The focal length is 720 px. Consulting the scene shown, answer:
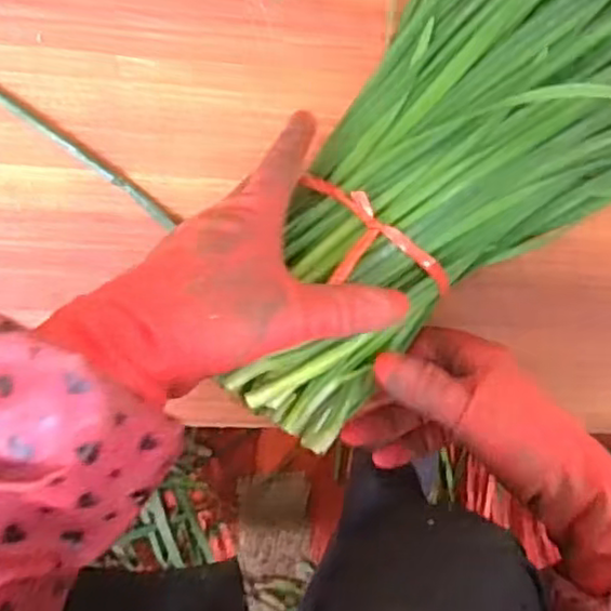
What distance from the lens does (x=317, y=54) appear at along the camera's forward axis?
0.458 m

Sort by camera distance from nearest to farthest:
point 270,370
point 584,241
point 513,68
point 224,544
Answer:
point 270,370, point 513,68, point 584,241, point 224,544

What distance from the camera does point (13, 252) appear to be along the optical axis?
45.0cm

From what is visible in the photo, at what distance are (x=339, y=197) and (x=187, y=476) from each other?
1.441 feet

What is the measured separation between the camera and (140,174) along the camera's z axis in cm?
45.5

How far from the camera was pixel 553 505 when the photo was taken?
340 millimetres

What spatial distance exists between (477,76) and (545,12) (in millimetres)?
55

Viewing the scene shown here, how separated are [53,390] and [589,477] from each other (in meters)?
0.240

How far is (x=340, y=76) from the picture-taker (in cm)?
45.6

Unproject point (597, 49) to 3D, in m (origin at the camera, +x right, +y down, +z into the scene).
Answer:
(0.163, -0.144, 0.378)

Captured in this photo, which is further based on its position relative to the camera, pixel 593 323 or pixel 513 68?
pixel 593 323

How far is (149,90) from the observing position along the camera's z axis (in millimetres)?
460

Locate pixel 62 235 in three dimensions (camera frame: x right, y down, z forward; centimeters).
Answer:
(-14.1, -4.2, 45.1)

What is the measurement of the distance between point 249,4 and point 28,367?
295mm

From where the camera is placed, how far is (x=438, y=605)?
0.955 ft

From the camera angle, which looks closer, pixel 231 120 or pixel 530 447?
pixel 530 447

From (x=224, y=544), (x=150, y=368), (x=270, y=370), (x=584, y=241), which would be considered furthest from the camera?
(x=224, y=544)

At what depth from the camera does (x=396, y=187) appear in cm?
36.1

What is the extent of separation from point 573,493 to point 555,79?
0.221 m

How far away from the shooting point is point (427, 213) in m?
0.356

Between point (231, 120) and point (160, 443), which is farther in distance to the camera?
point (231, 120)

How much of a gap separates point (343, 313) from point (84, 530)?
5.18 inches

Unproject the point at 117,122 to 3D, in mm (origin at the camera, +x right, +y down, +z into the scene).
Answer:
(-112, -112, 457)
